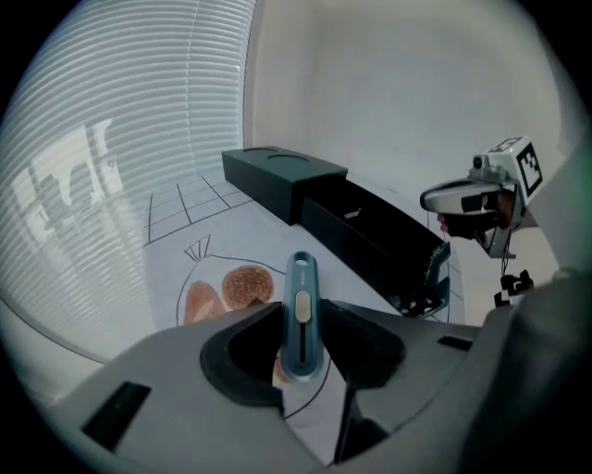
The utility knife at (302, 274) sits 0.11 m from the camera.
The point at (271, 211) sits 0.21 m from the camera.
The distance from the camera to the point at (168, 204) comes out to 0.21 m.
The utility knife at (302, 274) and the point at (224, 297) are 0.07 m apart.
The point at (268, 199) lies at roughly 0.21 m from the camera.
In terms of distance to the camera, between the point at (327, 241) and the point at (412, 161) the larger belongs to the point at (412, 161).
